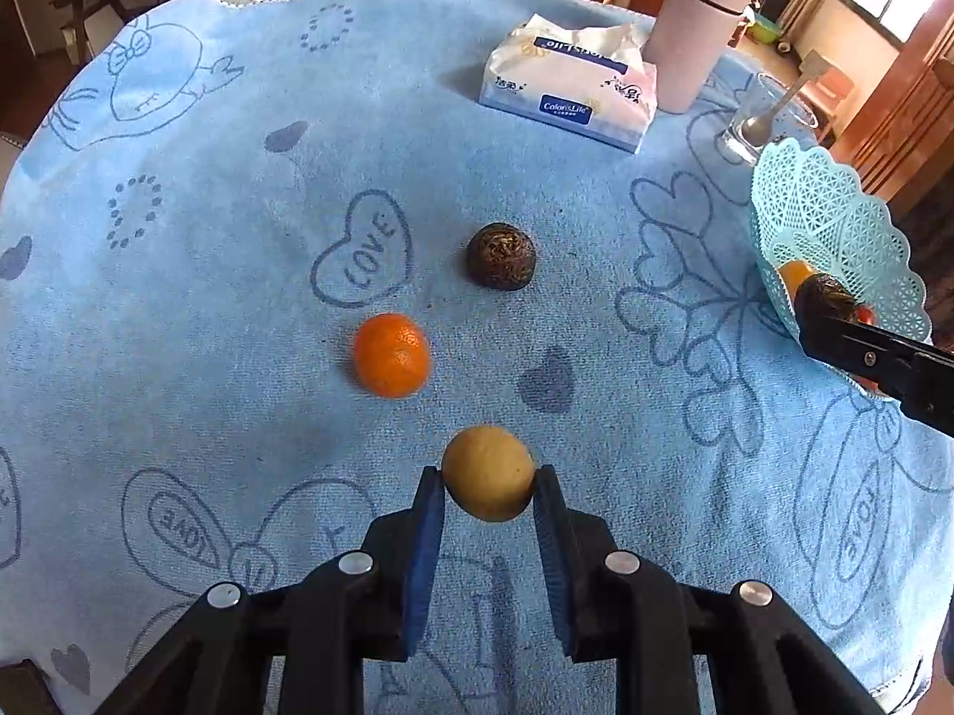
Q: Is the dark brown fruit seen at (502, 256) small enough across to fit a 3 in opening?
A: yes
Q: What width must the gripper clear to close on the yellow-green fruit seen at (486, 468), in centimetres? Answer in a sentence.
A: To grasp the yellow-green fruit seen at (486, 468), the gripper must open about 2.5 cm.
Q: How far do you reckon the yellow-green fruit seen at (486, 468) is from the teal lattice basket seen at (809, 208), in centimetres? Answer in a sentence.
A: The distance from the yellow-green fruit seen at (486, 468) to the teal lattice basket seen at (809, 208) is 37.4 cm.
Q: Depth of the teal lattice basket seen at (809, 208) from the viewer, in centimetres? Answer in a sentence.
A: The teal lattice basket seen at (809, 208) is at a depth of 29.4 cm.
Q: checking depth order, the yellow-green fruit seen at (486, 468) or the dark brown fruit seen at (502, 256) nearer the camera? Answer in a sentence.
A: Comparing how far the yellow-green fruit seen at (486, 468) and the dark brown fruit seen at (502, 256) are from the camera, the nearer is the yellow-green fruit.
